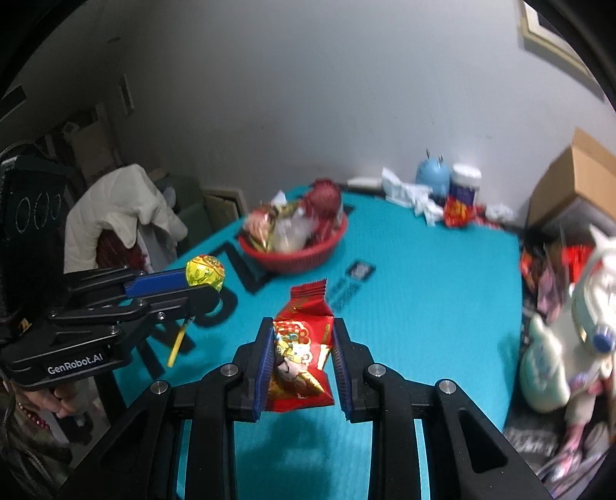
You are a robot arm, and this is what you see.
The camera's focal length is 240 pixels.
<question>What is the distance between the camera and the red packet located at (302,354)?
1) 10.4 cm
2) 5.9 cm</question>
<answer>1)</answer>
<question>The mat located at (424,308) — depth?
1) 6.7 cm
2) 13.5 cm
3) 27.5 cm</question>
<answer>3)</answer>
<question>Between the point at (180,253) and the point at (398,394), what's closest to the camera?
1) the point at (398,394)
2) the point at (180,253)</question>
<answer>1)</answer>
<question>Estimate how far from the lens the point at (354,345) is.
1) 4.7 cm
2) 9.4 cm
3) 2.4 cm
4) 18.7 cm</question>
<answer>2)</answer>
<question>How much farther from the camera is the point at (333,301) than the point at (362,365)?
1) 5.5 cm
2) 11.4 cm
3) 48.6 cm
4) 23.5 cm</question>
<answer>4)</answer>
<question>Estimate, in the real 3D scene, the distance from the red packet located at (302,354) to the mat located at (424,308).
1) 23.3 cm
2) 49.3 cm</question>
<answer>1)</answer>
